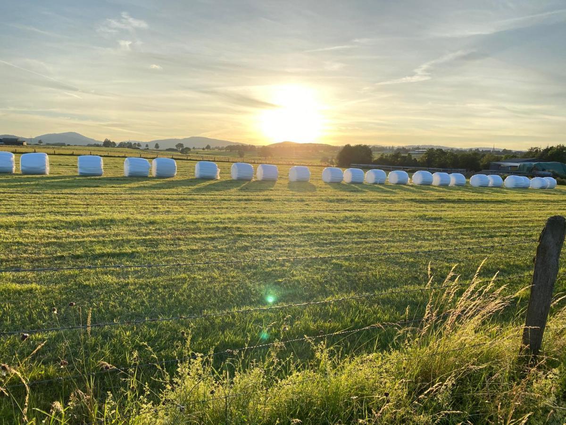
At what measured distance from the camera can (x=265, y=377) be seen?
3738mm

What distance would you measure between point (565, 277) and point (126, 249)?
383 inches

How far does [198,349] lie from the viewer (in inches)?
174

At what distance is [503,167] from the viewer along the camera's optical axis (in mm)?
63656

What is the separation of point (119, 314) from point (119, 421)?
111 inches

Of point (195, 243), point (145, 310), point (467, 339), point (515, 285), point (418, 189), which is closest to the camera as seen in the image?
point (467, 339)

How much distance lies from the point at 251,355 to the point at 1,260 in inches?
245

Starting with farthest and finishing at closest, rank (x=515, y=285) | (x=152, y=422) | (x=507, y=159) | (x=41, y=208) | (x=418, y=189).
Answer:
(x=507, y=159), (x=418, y=189), (x=41, y=208), (x=515, y=285), (x=152, y=422)

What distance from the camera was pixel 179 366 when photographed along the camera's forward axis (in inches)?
131

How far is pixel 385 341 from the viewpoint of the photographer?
191 inches

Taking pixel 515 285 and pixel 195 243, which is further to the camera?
pixel 195 243

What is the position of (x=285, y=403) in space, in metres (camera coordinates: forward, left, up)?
(3.09, -0.02, -1.60)

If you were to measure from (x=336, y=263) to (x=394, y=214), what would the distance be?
8303mm

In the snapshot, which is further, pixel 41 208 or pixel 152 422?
pixel 41 208

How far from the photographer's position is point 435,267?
830cm

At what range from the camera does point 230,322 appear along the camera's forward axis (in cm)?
514

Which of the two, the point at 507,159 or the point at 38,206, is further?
the point at 507,159

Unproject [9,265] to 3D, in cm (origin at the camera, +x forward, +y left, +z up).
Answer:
(725, 538, -104)

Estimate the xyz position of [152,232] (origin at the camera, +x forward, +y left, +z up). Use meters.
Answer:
(10.52, 3.72, -0.57)

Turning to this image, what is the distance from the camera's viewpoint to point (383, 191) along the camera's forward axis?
28109 millimetres

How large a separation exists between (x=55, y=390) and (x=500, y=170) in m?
69.7

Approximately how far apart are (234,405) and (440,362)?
205 cm

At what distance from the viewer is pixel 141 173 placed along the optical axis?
27.7 meters
